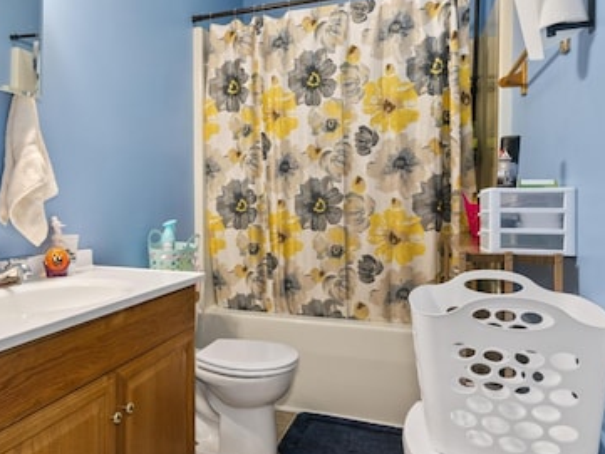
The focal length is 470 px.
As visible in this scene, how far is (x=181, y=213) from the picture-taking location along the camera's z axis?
2.49 meters

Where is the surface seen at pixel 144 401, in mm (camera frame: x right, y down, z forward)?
(-469, 504, 1379)

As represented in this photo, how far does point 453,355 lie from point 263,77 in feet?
6.18

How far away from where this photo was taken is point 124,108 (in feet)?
6.41

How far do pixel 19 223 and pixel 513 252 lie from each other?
1.46 m

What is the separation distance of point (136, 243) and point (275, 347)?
78 centimetres

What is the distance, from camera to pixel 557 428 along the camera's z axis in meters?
1.04

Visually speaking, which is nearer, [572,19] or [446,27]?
[572,19]

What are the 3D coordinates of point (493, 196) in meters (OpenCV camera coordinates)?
(0.52, -0.09, 1.41)

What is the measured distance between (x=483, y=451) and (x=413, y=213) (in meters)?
1.46

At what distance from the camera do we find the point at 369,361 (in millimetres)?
2451

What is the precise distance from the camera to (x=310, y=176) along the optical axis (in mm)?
2502

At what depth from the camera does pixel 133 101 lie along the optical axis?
2015mm

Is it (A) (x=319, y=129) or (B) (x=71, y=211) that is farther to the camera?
(A) (x=319, y=129)

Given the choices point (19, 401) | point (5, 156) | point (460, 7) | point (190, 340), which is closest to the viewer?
point (19, 401)

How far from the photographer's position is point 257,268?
262 cm

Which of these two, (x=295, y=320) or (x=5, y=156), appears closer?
(x=5, y=156)

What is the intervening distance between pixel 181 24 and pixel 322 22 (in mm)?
762

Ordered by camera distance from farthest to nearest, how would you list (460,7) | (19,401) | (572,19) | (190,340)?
(460,7) → (190,340) → (572,19) → (19,401)

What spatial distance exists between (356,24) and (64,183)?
5.35 ft

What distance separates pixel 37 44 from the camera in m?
1.42

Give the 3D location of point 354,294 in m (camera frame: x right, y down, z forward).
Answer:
(0.24, 0.33, 2.53)

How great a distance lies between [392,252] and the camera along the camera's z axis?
2463 mm
